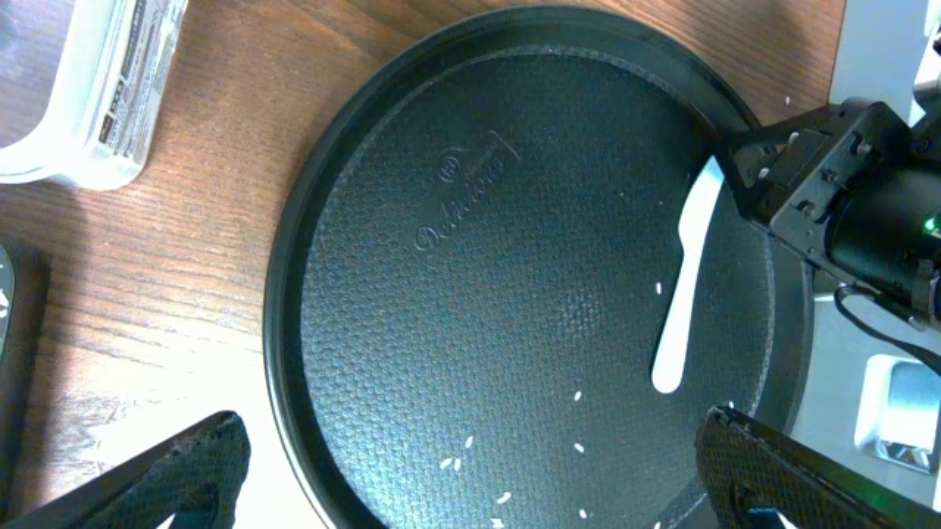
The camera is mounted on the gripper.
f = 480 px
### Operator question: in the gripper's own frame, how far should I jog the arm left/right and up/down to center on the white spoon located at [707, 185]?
15.9 cm to the right, 2.2 cm down

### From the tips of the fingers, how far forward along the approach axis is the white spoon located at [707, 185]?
24.5 cm

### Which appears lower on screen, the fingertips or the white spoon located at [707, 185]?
the fingertips

